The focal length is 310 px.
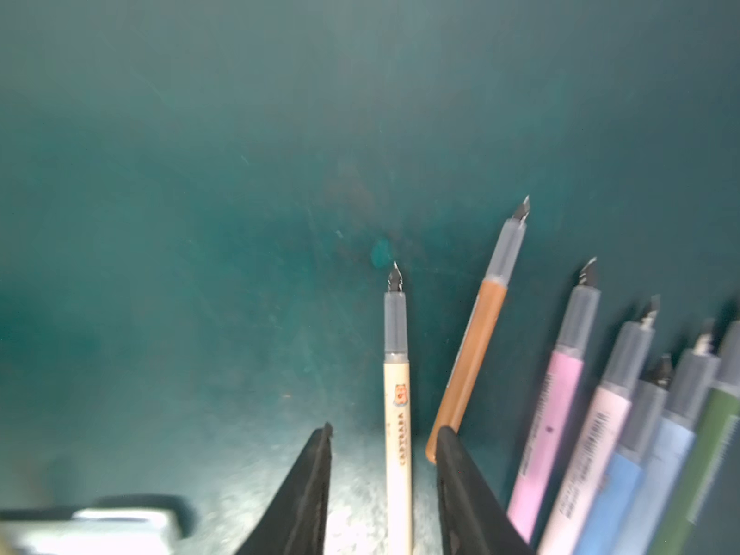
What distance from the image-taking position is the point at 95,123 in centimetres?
21.4

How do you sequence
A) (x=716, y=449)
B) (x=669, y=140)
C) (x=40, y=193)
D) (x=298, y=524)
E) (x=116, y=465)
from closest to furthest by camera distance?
1. (x=298, y=524)
2. (x=716, y=449)
3. (x=669, y=140)
4. (x=116, y=465)
5. (x=40, y=193)

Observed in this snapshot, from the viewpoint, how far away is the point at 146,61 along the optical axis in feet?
0.71

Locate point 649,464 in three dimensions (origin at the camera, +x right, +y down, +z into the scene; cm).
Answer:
(11.2, 7.0, 12.2)

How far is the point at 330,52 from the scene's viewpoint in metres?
0.19

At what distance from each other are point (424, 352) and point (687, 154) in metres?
0.16

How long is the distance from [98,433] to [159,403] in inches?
1.44

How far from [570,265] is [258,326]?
162 millimetres

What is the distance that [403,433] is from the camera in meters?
0.14

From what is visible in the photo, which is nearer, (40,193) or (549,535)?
(549,535)

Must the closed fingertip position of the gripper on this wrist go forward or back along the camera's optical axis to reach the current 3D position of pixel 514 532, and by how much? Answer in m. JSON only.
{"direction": "back", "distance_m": 0.035}

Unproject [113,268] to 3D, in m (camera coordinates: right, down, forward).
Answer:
(-0.152, -0.005, 0.192)

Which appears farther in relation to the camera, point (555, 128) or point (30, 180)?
point (30, 180)

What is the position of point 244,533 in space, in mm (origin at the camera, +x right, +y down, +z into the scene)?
(-24, 46, 63)

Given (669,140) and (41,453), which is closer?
(669,140)

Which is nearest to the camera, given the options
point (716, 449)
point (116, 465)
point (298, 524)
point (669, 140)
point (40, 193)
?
point (298, 524)

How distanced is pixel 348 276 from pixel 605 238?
5.05 inches

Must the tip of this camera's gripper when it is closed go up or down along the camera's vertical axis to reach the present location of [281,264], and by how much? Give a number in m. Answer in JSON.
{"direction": "up", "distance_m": 0.055}

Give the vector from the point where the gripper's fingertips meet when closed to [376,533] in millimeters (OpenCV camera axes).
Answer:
(0, 61, 49)

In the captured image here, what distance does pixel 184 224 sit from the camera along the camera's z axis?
0.19 metres

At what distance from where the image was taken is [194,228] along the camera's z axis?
188 millimetres

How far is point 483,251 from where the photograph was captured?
15.7cm

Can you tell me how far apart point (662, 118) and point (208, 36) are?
277mm

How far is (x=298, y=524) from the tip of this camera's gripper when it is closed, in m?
0.03

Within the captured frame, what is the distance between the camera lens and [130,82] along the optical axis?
0.21 meters

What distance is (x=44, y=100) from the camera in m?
0.23

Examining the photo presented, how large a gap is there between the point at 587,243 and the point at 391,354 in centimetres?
10.8
